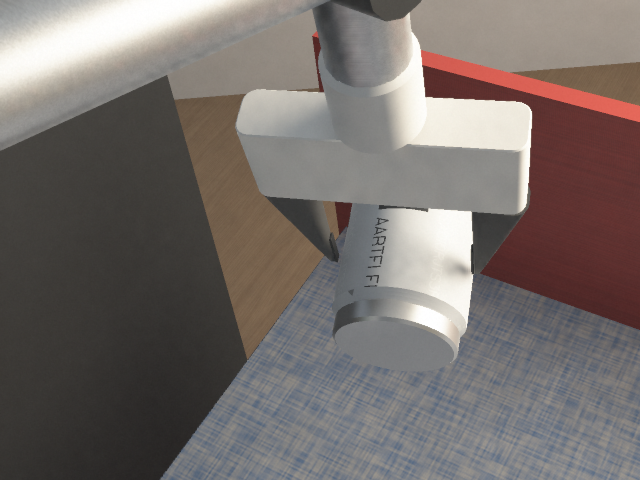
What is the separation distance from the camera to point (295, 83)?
265.6cm

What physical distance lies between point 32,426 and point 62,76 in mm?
929

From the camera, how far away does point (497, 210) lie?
501 millimetres

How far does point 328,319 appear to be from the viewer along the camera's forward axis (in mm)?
1032

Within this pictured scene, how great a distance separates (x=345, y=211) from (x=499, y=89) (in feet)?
0.983

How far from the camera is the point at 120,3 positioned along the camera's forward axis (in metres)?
0.285

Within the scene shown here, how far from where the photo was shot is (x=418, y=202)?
1.667ft

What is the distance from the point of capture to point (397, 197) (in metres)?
0.508

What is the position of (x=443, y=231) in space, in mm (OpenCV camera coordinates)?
(76, -5, 586)

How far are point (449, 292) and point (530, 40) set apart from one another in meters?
2.107

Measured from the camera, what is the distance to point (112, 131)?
3.537ft

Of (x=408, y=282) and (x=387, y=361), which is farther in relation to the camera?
(x=387, y=361)

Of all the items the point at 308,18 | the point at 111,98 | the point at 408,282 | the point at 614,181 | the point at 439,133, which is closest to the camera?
the point at 111,98

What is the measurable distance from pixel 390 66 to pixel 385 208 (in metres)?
0.188

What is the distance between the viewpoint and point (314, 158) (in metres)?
0.490

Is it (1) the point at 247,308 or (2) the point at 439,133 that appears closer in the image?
(2) the point at 439,133

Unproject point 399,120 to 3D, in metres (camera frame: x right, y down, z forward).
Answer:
(0.037, -0.056, 0.443)

